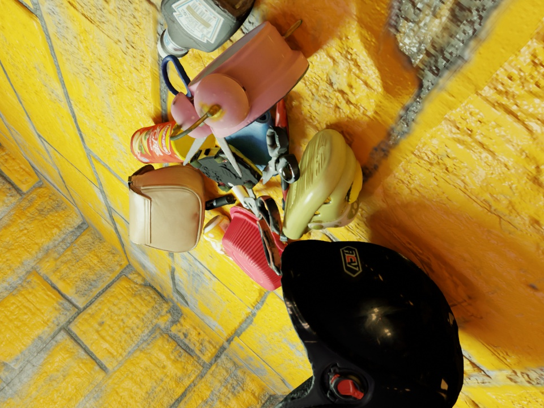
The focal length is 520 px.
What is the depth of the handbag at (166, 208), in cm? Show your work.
Edges: (169, 165), (170, 252)
True size parallel to the image plane ≈ 16.8 cm
Size in the image = √((170 − 169)² + (252 − 165)²) = 87 px
Depth = focal length × true size / size in the image = 520 × 16.8 / 87 = 100.4 cm
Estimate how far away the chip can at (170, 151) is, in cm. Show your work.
Edges: (130, 143), (215, 141)
True size parallel to the image plane ≈ 14.2 cm
Size in the image = √((215 − 130)² + (143 − 141)²) = 85 px
Depth = focal length × true size / size in the image = 520 × 14.2 / 85 = 86.9 cm
